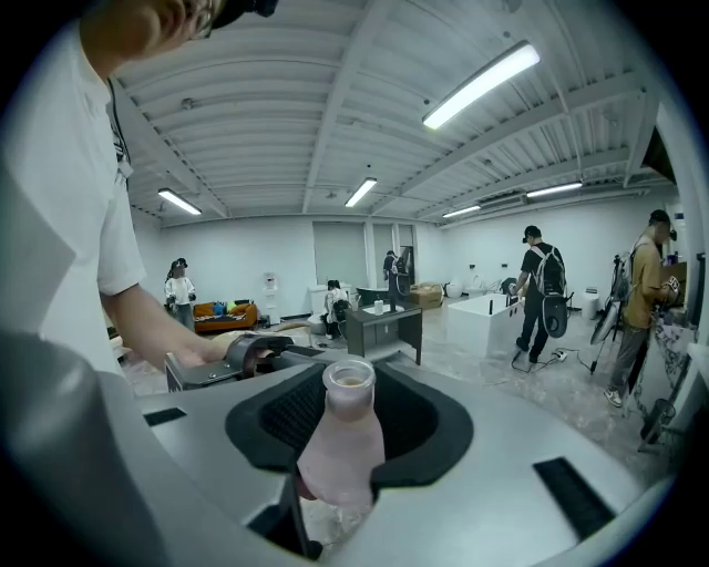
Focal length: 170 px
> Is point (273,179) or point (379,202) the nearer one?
point (273,179)
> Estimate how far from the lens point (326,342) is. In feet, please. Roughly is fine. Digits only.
9
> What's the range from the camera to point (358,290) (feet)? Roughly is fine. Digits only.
15
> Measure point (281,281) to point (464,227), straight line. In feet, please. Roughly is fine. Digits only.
20
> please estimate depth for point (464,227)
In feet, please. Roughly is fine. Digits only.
17
